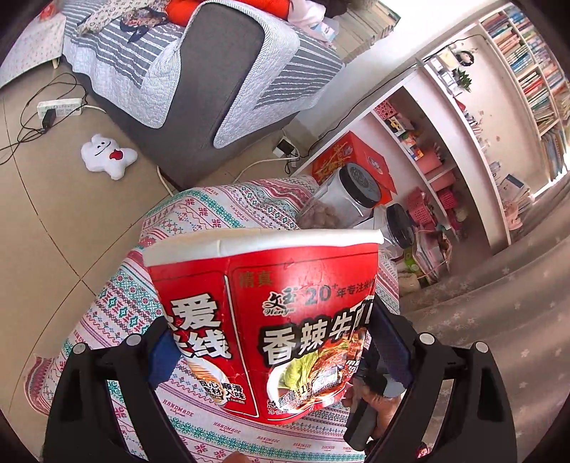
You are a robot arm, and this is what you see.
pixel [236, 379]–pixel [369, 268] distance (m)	0.073
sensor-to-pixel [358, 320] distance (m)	0.088
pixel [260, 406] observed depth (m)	0.080
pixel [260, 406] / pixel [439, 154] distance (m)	1.205
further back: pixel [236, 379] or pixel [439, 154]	pixel [439, 154]
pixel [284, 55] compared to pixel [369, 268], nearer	pixel [369, 268]
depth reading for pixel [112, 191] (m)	0.461
